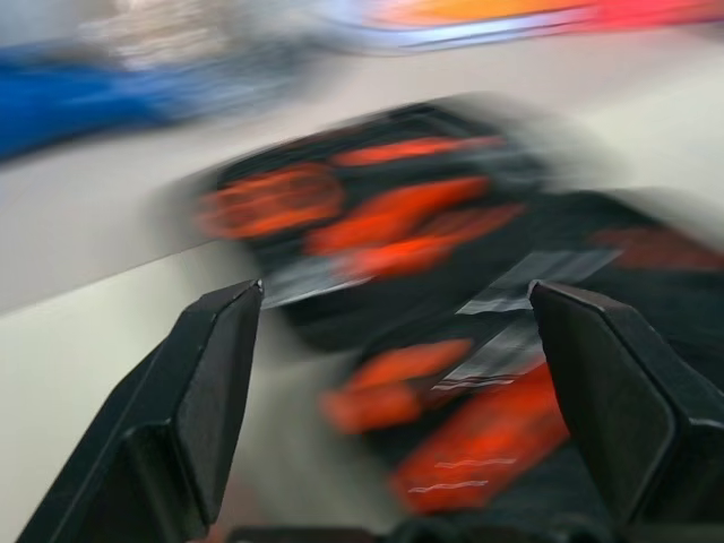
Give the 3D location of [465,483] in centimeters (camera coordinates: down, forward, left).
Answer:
(5.8, 12.2, -2.8)

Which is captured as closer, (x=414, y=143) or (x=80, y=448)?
(x=80, y=448)

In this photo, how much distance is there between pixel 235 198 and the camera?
21.9 cm

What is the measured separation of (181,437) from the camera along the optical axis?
0.061m

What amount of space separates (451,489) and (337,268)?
0.306 feet

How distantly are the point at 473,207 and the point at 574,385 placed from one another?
0.134 m

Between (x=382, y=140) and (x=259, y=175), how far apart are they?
0.069 meters

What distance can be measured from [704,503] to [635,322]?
27 mm

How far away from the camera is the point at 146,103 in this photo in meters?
0.276

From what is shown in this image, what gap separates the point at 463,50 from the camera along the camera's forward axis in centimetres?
42.2

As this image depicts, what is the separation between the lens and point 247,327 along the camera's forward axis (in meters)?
0.091

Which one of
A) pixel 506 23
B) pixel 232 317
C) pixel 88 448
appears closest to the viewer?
pixel 88 448

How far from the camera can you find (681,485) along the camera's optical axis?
6.1 centimetres

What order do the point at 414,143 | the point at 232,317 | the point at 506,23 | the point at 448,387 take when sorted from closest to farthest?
the point at 232,317 < the point at 448,387 < the point at 414,143 < the point at 506,23

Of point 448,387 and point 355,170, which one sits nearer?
point 448,387

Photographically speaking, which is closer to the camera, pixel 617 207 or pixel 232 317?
pixel 232 317

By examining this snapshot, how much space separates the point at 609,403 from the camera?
7.3 centimetres

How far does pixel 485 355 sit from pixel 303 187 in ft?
0.391

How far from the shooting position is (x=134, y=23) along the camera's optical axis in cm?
27.9

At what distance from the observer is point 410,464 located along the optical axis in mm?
128

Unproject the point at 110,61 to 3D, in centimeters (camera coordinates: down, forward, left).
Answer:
(-13.3, 28.0, 16.0)

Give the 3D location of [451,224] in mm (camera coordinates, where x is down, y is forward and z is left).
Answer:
(-21, 201, -40)
